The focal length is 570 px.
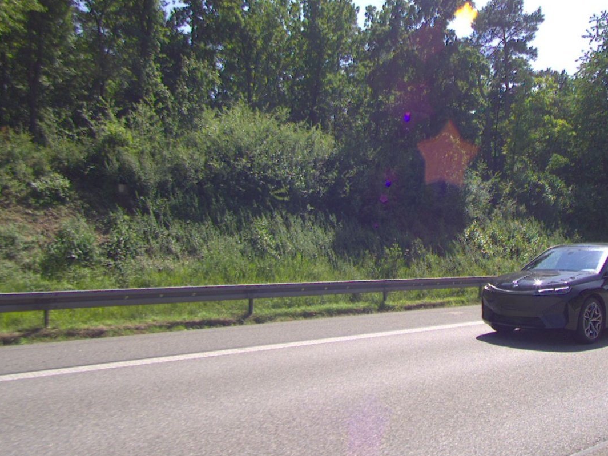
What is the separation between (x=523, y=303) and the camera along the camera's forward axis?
31.0ft

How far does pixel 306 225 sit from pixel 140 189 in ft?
18.7

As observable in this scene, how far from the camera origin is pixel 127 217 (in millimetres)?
17194

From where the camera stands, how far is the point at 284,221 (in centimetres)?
2024

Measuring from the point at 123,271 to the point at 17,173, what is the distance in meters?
4.93

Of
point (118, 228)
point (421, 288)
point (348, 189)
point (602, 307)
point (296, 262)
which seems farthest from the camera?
point (348, 189)

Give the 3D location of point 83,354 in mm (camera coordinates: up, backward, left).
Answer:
(-1752, -8460, 3144)

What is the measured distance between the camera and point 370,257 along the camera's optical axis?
19560 mm

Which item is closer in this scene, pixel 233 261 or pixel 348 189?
pixel 233 261

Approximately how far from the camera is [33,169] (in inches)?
718

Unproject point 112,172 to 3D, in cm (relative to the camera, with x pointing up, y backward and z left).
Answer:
(164, -1838, 588)

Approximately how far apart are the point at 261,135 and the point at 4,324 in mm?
11977

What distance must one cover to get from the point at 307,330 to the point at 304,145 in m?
13.7

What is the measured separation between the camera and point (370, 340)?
930 cm

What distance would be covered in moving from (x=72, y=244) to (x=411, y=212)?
45.5 feet

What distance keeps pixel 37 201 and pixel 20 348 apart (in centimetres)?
870

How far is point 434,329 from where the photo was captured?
10584 millimetres

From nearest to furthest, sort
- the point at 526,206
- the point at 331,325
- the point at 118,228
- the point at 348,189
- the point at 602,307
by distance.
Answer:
the point at 602,307
the point at 331,325
the point at 118,228
the point at 348,189
the point at 526,206

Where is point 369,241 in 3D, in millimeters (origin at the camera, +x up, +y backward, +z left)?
(-484, -20615, -2415)

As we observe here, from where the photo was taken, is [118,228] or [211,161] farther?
[211,161]

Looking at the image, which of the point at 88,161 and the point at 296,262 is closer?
the point at 296,262

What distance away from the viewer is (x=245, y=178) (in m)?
20.9

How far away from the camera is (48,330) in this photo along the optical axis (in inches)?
404
